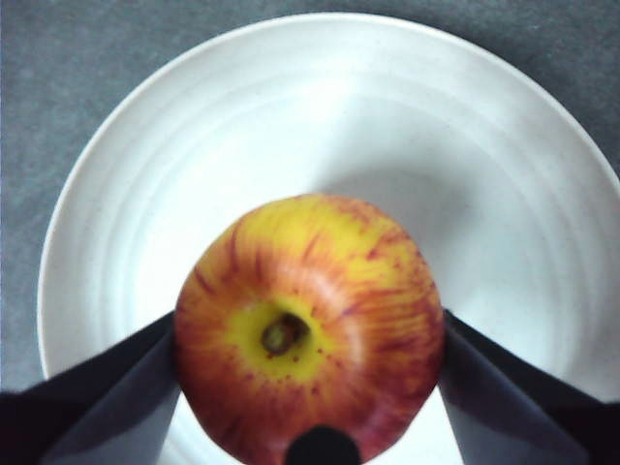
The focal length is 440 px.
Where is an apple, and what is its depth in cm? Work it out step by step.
Position in the image: (308, 314)
Edge pixels: (175, 334), (442, 322)
Span in pixels = sqrt((442 - 175)^2 + (334 - 322)^2) = 267 px
Physical span: about 6.2 cm
Distance = focal length * physical span / span in pixels = 440 * 6.2 / 267 = 10.2 cm
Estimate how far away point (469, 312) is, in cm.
15.7
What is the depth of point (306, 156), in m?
0.16
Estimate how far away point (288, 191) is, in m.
0.17
